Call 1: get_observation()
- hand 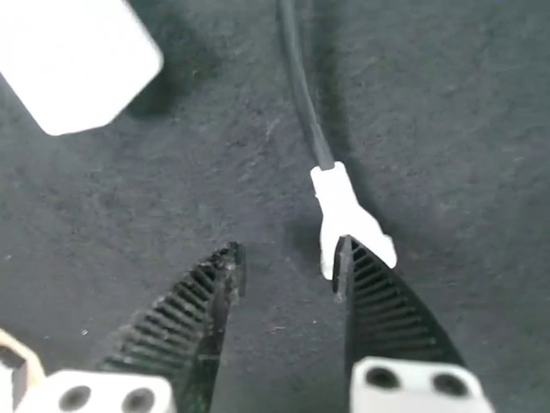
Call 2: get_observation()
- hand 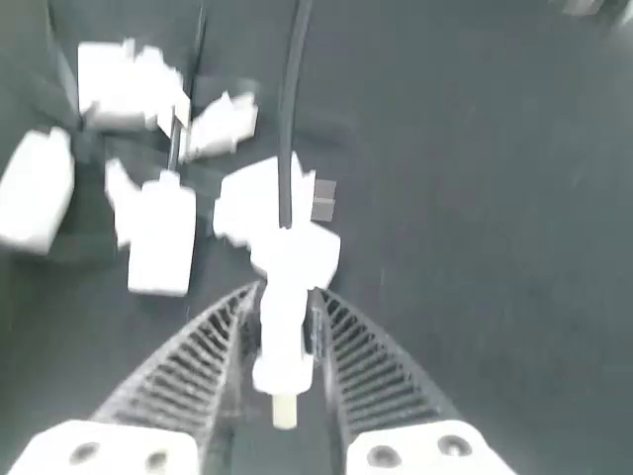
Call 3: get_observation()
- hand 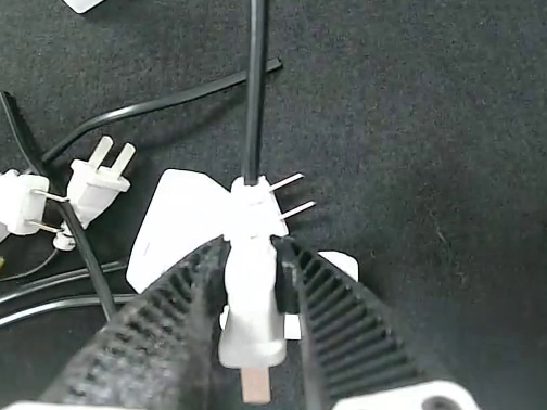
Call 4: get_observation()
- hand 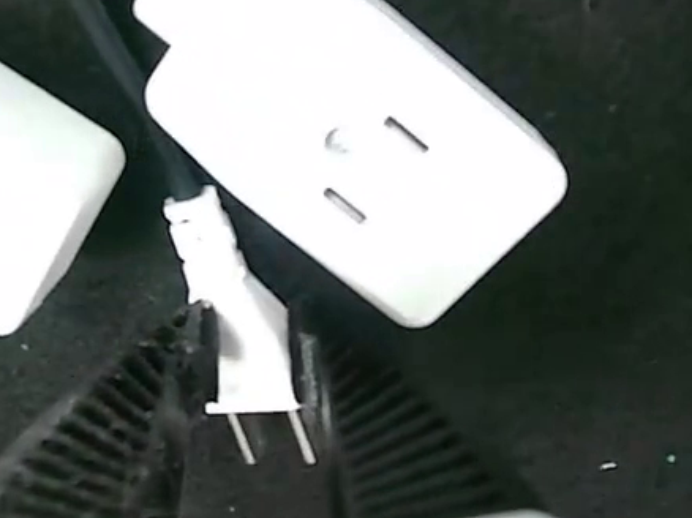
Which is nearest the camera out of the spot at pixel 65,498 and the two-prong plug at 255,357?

spot at pixel 65,498

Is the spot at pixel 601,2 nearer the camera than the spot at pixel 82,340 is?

yes

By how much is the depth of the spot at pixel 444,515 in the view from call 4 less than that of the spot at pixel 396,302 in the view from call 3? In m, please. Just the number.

0.098

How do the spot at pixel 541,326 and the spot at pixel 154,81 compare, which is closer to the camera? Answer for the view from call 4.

spot at pixel 154,81

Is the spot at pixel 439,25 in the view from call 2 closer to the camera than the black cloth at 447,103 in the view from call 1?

no

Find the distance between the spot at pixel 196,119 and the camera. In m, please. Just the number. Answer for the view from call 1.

0.120

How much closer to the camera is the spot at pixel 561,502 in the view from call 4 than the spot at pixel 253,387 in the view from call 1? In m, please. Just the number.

0.034

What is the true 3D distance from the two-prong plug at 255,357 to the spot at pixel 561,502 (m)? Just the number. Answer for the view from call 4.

0.072

